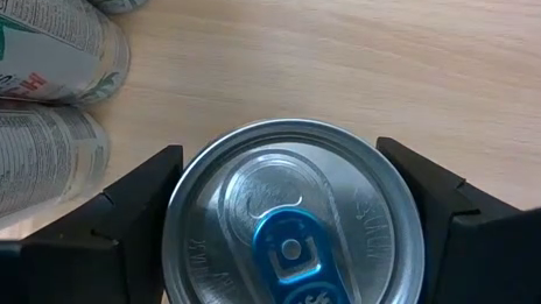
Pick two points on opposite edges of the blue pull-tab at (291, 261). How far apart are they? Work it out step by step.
Physical size ≈ 1.4 cm
Edges: (258, 271), (332, 250)
Size in pixels = sqrt((332 - 258)^2 + (271 - 250)^2) = 77 px
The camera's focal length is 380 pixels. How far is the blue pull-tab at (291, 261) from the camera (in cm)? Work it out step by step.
Distance = focal length * physical size / size in pixels = 380 * 1.4 / 77 = 6.9 cm
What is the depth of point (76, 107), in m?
0.22
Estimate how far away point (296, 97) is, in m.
0.22
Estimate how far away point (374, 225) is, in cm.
7.2
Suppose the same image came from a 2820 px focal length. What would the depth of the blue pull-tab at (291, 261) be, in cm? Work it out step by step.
Distance = focal length * physical size / size in pixels = 2820 * 1.4 / 77 = 51.3 cm
